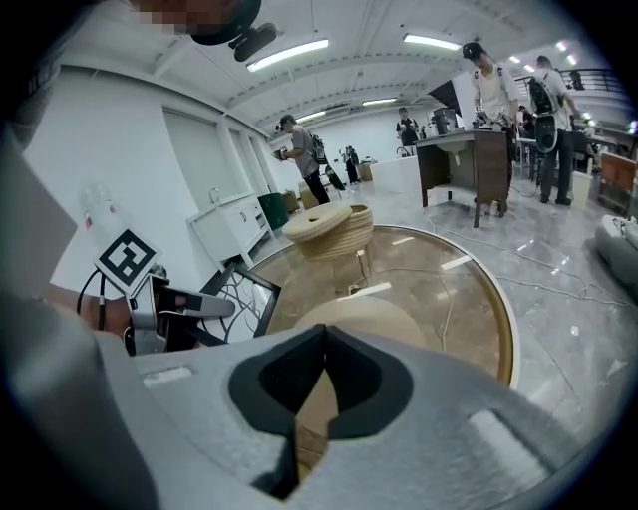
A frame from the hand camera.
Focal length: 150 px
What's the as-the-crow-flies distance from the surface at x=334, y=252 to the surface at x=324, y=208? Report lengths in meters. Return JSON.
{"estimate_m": 0.143}
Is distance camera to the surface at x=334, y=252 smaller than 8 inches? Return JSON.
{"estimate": false}
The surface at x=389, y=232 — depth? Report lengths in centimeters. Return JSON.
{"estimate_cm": 41.6}
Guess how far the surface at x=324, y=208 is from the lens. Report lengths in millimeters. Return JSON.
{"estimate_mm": 408}
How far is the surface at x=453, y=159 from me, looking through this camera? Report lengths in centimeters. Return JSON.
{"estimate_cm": 124.7}
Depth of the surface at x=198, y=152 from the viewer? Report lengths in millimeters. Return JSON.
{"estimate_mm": 1795}
